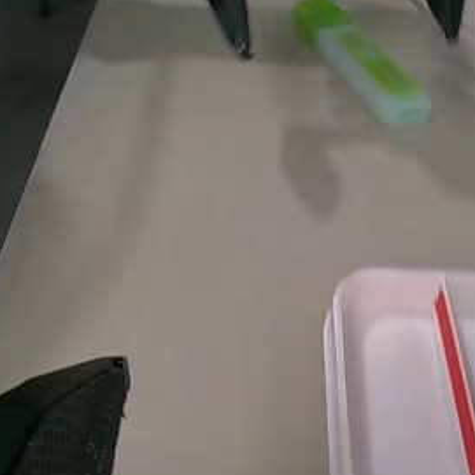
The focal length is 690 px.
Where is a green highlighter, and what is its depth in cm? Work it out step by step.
Position in the image: (360, 56)
Endpoints: (344, 79), (377, 46)
Apparent size = √((377 - 344)² + (79 - 46)²) = 47 px
Physical size ≈ 2.5 cm
Depth = focal length · physical size / apparent size = 690 · 2.5 / 47 = 36.7 cm
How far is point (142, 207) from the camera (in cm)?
28.4
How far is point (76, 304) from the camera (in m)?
0.248
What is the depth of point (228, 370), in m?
0.235
